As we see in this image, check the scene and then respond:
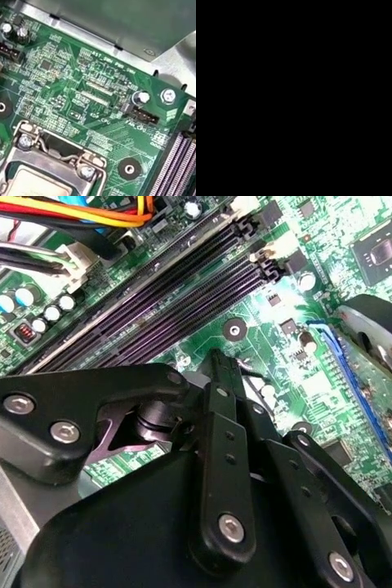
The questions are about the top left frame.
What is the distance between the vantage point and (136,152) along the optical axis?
0.564ft

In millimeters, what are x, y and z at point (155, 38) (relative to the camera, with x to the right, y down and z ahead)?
(25, -27, 154)

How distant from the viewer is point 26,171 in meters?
0.158

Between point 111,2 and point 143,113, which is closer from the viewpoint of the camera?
point 111,2

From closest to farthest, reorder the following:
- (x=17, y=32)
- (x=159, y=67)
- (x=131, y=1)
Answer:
1. (x=131, y=1)
2. (x=17, y=32)
3. (x=159, y=67)

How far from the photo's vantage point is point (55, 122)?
6.61 inches

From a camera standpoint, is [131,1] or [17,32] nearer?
[131,1]

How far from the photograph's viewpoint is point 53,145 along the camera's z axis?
16.4 centimetres

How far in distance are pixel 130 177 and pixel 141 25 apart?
76mm

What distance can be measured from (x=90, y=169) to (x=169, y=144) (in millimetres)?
44

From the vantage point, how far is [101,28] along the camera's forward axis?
0.171m

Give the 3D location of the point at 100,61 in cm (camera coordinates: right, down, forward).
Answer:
(0.1, -1.9, 17.5)

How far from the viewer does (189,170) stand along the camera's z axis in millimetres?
168

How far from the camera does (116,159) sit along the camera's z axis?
170 mm

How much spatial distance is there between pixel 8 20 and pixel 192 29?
93 millimetres

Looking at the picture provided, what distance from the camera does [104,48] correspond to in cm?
18.2

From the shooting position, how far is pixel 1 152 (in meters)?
0.160

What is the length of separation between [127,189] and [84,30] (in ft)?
0.293

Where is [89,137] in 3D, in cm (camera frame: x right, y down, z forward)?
(-0.4, 2.1, 17.0)

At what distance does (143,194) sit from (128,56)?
76mm

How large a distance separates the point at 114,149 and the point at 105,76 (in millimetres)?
39

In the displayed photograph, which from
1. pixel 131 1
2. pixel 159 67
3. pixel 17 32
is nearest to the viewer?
pixel 131 1

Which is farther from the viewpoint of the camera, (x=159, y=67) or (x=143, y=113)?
(x=159, y=67)
